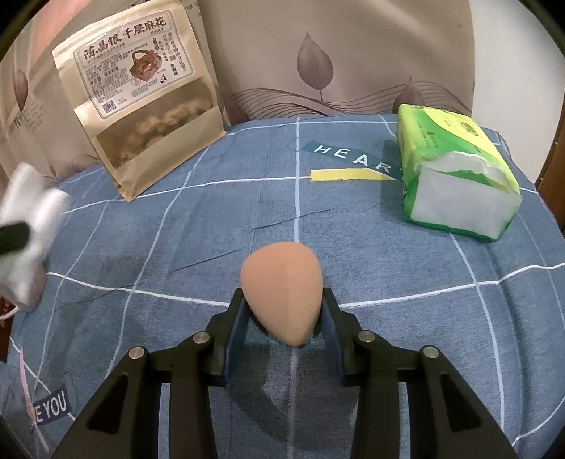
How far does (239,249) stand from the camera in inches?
6.01

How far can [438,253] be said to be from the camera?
128 millimetres

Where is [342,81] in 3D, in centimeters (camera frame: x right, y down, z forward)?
(8.8, -21.8, 26.7)

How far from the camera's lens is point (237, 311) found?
94mm

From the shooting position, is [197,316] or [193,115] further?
[193,115]

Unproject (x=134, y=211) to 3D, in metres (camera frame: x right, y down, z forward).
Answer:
(-0.163, -0.022, 0.207)

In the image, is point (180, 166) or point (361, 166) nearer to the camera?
point (361, 166)

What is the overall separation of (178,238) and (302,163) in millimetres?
136

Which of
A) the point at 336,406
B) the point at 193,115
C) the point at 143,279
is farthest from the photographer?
the point at 193,115

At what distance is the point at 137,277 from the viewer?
0.479 ft

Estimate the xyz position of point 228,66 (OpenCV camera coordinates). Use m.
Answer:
(-0.078, -0.239, 0.254)

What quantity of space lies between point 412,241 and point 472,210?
5.3 centimetres

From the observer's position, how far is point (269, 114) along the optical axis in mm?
313

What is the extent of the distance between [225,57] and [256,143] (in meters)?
0.153

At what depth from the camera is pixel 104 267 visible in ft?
0.516

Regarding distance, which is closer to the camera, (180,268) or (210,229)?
(180,268)

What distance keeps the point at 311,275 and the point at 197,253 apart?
0.310ft

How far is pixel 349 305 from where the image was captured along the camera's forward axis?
0.116m

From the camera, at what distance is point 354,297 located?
0.118m

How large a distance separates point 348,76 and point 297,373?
1.148 feet

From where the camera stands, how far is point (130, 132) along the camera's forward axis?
7.50 inches

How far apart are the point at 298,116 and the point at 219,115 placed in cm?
12.0

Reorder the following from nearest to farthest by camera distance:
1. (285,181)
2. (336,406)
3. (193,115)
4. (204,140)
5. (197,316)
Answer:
1. (336,406)
2. (197,316)
3. (285,181)
4. (193,115)
5. (204,140)
